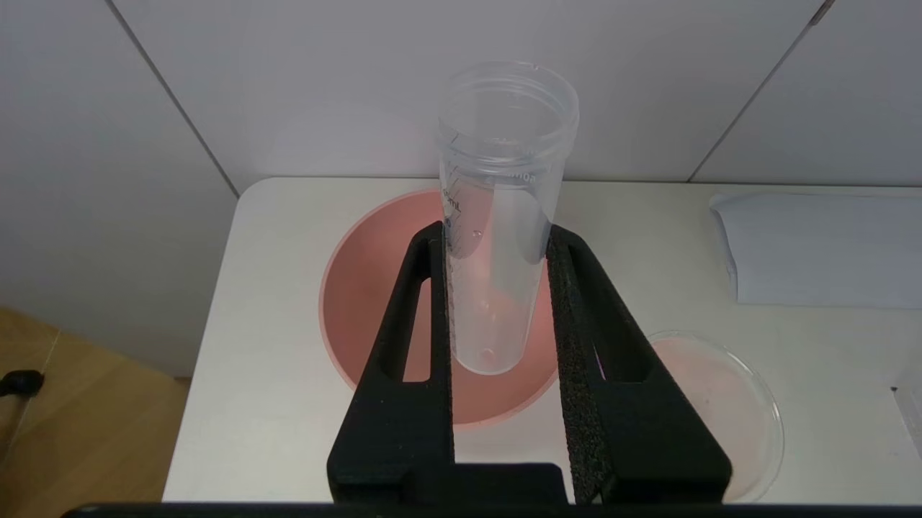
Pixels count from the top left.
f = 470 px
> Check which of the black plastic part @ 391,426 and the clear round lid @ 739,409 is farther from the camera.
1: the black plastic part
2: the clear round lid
2
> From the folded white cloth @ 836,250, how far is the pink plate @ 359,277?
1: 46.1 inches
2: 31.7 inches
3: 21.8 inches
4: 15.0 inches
4
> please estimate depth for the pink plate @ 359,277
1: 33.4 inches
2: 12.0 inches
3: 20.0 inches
2
